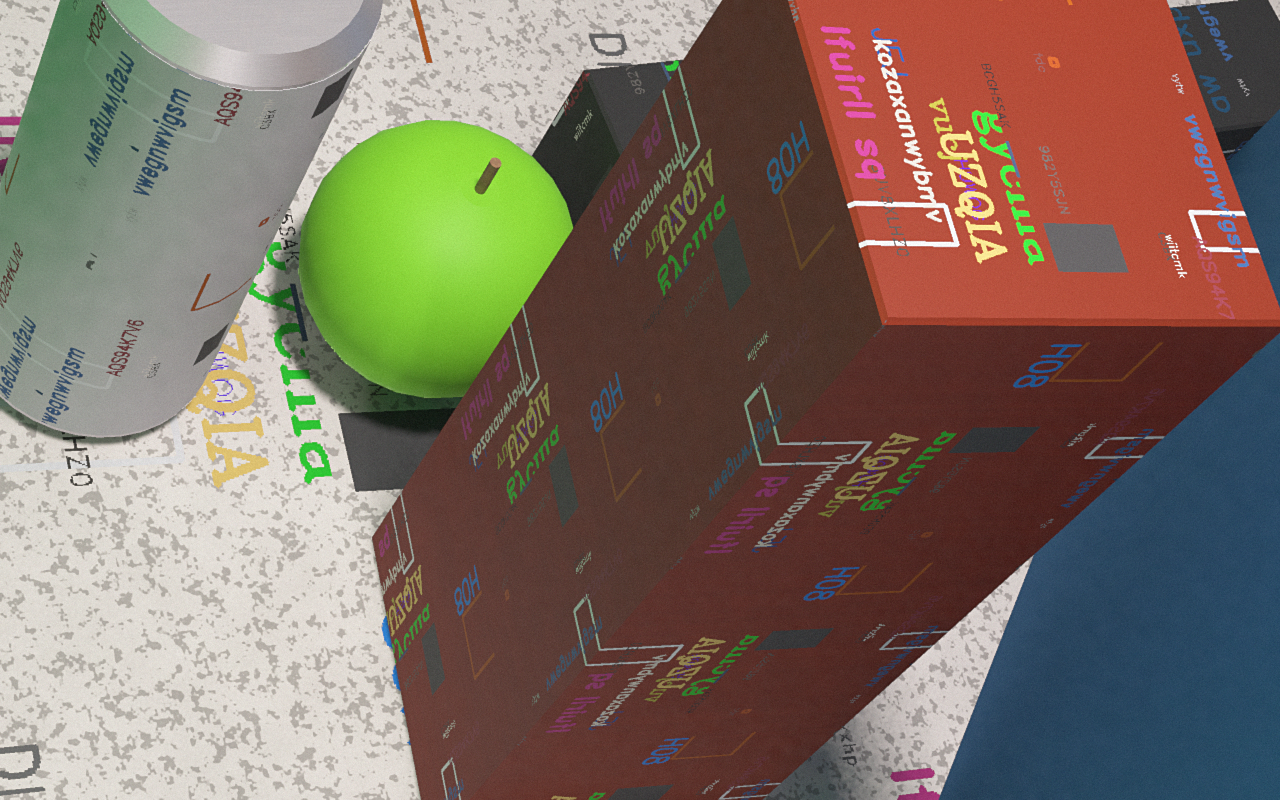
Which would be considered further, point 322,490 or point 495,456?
point 322,490

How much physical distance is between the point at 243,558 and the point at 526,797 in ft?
0.267

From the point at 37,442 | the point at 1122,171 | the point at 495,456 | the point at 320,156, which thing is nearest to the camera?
the point at 1122,171

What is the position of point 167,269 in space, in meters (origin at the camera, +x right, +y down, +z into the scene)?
(-0.088, -0.024, 0.501)

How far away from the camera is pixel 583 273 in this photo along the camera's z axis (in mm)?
469

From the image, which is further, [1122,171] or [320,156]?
[320,156]

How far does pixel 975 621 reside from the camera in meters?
0.621

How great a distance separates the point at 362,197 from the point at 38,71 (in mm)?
85

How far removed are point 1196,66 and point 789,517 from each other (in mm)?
288

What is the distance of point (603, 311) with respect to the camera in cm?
46.2

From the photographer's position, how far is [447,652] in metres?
0.531

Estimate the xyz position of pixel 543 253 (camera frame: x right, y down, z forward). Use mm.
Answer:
(-20, -31, 562)

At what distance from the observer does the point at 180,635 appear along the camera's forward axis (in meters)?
0.544

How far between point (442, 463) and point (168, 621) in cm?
6.6

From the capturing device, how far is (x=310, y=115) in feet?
1.549

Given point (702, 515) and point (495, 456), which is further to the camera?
point (495, 456)

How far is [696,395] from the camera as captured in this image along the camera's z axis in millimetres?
429

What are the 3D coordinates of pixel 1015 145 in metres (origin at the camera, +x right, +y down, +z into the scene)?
(0.056, -0.038, 0.402)

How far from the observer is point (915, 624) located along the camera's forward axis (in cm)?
48.7

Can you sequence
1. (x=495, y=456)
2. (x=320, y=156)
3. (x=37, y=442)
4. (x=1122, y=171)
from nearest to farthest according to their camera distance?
(x=1122, y=171) → (x=495, y=456) → (x=37, y=442) → (x=320, y=156)

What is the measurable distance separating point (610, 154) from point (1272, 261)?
0.485ft

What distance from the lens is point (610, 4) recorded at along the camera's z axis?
2.210ft

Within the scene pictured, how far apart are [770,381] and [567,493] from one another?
0.080 metres
